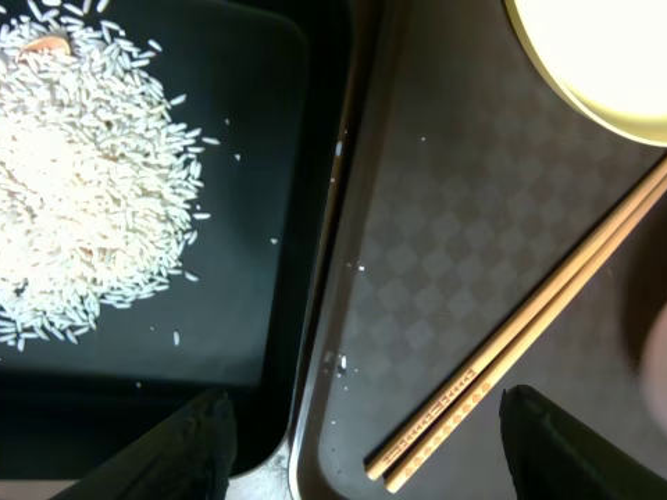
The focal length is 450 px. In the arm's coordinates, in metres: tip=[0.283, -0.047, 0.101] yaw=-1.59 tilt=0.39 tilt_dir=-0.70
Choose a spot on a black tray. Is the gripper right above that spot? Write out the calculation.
Black tray: at (29, 418)
Spot straight below the gripper: (306, 301)
Gap right in the image ≈ -0.105 m
Gap up in the image ≈ -0.044 m
Image right, in the arm's axes = (cos(yaw), sin(yaw)) = (cos(-1.59), sin(-1.59)) = (-0.019, -1.000)
Image up, in the arm's axes = (-sin(yaw), cos(yaw)) = (1.000, -0.019)
Move = gap right × image right + gap up × image up = -0.105 × (-0.019, -1.000) + (-0.044) × (1.000, -0.019) = (-0.042, 0.106) m
Target = tip + move = (0.283, -0.047) + (-0.042, 0.106) = (0.241, 0.059) m
Distance to move = √((-0.042)² + 0.106²) = 0.114 m
Lined up (within 0.02 m)? 0.114 ≥ 0.02, so no
